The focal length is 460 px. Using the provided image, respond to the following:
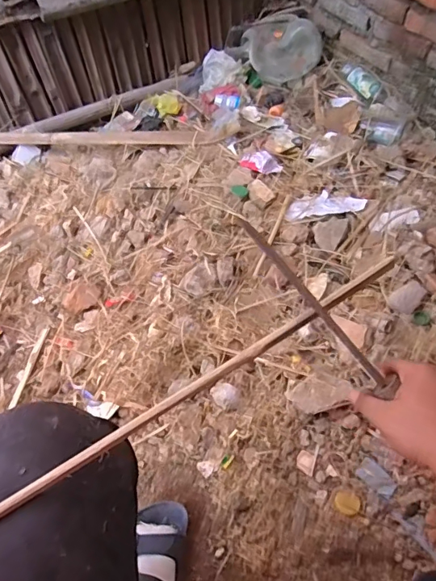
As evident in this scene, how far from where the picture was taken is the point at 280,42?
1.410 m

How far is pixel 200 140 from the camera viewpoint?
1.278 m

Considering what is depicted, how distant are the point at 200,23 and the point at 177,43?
95mm

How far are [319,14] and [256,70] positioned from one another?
0.931ft

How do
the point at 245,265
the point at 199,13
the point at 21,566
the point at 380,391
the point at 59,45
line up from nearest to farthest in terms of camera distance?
the point at 21,566 → the point at 380,391 → the point at 245,265 → the point at 59,45 → the point at 199,13

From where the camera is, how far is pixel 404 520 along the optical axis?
0.718 meters

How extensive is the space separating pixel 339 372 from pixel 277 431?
0.518 feet

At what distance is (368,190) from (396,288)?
0.320 meters

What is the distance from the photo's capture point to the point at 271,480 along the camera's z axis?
76.5 cm

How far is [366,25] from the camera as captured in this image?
129.8 centimetres

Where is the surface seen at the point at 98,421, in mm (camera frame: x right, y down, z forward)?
(-122, 134, 469)

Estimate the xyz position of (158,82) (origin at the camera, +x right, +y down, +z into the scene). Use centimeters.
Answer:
(-18.8, -66.0, 146.0)

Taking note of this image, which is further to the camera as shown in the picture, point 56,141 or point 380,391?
point 56,141

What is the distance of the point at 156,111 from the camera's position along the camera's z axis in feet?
4.503

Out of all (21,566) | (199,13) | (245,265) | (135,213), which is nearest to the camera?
(21,566)

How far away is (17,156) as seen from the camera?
1287 millimetres

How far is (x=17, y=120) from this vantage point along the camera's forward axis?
130.6 centimetres

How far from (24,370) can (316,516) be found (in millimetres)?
622

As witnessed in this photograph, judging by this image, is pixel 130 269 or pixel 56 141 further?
pixel 56 141

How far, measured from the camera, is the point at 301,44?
1.400 meters

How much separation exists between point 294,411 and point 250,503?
0.563ft

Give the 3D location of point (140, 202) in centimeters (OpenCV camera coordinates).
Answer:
(-19.6, -22.1, 115.8)

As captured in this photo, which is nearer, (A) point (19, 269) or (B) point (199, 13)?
(A) point (19, 269)
